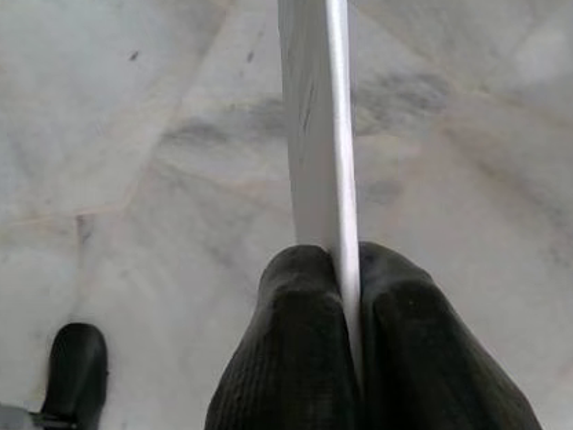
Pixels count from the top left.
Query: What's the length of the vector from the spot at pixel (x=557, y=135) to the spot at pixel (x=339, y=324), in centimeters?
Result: 78.3cm
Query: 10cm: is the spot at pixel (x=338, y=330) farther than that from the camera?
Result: no
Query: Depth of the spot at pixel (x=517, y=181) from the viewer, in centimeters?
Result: 73.9cm
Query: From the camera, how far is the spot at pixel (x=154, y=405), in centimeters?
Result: 65.6cm
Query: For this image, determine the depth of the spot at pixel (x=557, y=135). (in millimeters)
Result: 757mm
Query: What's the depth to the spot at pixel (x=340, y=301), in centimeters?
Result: 7.4cm
